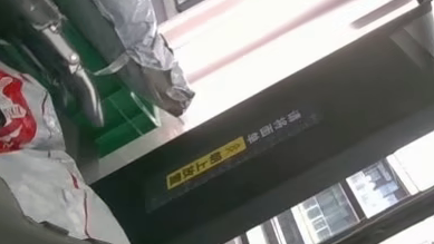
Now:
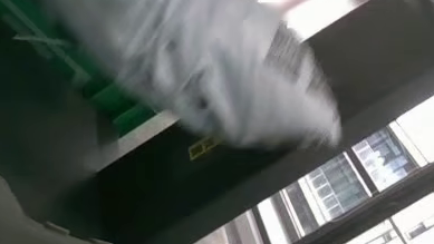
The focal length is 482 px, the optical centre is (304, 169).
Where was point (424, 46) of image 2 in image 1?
[416, 87]
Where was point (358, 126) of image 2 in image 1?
[347, 162]
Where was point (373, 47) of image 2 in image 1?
[366, 83]
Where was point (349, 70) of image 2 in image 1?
[341, 105]
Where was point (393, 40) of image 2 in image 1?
[386, 78]
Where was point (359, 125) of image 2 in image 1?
[348, 161]
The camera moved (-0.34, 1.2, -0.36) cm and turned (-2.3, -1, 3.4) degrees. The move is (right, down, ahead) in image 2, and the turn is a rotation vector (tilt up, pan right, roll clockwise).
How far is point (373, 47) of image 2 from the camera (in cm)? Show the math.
Match in image 1: (366, 83)
Lens distortion: small
Corrected for the turn = (366, 83) rotated by (2.3, 1, -3.4) degrees = (369, 59)
Parallax in y = 59 - 47 = 12 px
Pixels from centre = 59 - 169 = -110 px
Depth = (focal length * move down - pixels from centre * move ahead) / parallax = (482 * 1.2 - (-110) * (-0.36)) / 12 = (578.4 - 39.6) / 12 = 538.8 / 12 = 44.9 cm
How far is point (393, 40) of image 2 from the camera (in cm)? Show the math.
Match in image 1: (386, 78)
Lens distortion: small
Corrected for the turn = (386, 78) rotated by (2.3, 1, -3.4) degrees = (389, 52)
Parallax in y = 52 - 40 = 12 px
Pixels from centre = 52 - 169 = -117 px
Depth = (focal length * move down - pixels from centre * move ahead) / parallax = (482 * 1.2 - (-117) * (-0.36)) / 12 = (578.4 - 42.12) / 12 = 536.28 / 12 = 44.7 cm
